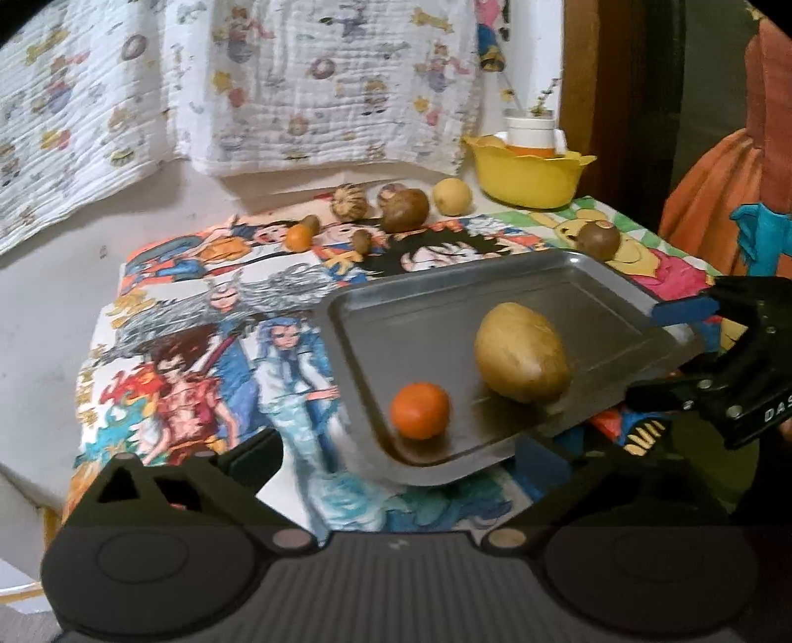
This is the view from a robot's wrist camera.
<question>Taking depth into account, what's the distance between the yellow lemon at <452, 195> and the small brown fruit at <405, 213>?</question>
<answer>About 9.4 centimeters.</answer>
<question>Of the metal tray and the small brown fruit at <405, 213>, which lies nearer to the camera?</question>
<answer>The metal tray.</answer>
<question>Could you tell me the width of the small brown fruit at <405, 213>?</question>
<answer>About 5.9 centimeters.</answer>
